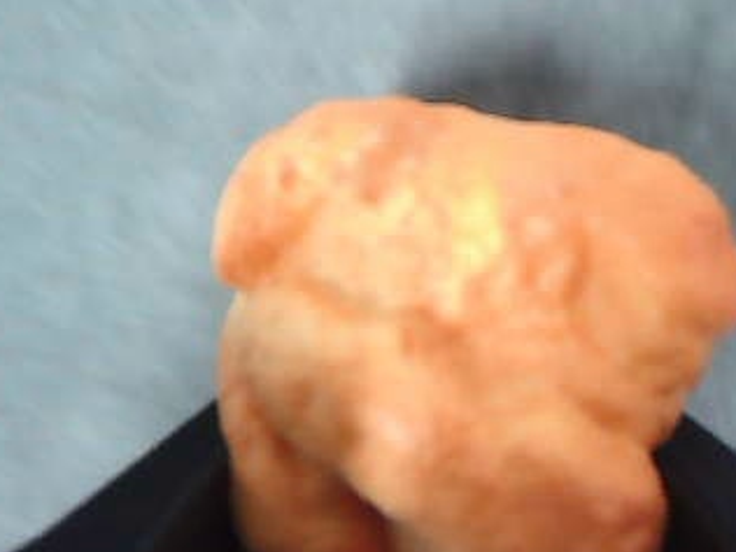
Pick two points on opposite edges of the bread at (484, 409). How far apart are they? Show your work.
Physical size ≈ 4.2 cm
Opposite edges: (220, 407), (679, 412)
Size in pixels = √((679 − 220)² + (412 − 407)²) = 459 px
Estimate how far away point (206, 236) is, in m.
0.149
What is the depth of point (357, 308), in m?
0.089
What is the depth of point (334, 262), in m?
0.091
